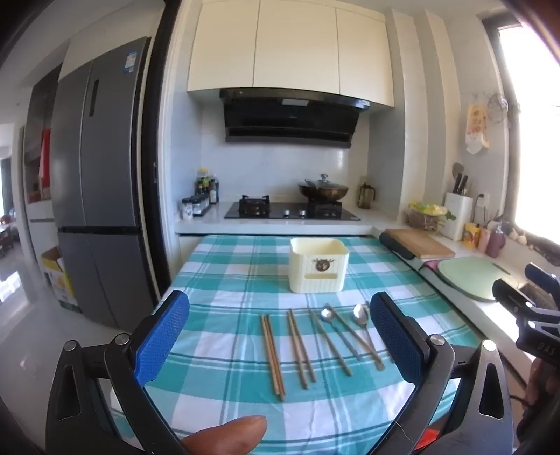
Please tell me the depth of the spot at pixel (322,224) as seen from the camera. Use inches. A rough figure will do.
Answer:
Around 42 inches.
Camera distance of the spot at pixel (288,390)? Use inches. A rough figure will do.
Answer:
Around 12 inches.
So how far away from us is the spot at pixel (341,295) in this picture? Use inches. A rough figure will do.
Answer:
Around 23 inches.
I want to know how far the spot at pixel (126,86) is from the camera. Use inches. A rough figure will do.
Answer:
Around 27 inches.
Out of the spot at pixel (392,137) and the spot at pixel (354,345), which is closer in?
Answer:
The spot at pixel (354,345).
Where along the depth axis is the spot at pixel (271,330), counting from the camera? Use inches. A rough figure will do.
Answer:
Around 18 inches.
